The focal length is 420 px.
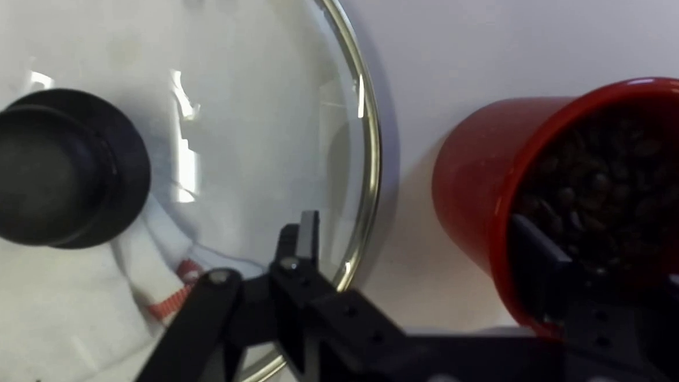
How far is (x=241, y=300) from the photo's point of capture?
11.1 centimetres

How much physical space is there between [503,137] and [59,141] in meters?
0.15

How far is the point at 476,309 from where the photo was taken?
22.9 cm

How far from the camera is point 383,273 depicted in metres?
0.22

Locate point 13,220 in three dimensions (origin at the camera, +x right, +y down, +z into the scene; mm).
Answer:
(-116, 10, 148)

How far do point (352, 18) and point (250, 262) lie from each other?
125 mm

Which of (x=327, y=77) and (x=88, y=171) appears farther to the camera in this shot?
(x=327, y=77)

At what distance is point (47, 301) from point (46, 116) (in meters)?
0.10

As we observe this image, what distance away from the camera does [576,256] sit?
17.3cm

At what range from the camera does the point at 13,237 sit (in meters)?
0.15

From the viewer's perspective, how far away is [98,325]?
0.19 metres

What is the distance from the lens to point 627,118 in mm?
158

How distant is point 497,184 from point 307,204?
0.10 meters

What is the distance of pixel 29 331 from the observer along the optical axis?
19.4 centimetres

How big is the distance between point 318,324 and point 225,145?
127 mm

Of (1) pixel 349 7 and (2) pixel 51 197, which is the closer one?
(2) pixel 51 197

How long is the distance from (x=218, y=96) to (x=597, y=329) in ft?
0.55

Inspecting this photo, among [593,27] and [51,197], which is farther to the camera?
[593,27]

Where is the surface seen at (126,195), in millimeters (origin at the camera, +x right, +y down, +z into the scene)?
(-84, 2, 165)

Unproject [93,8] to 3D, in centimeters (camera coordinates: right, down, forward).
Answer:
(-10.8, -8.1, 18.3)

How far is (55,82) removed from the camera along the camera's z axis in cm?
18.8
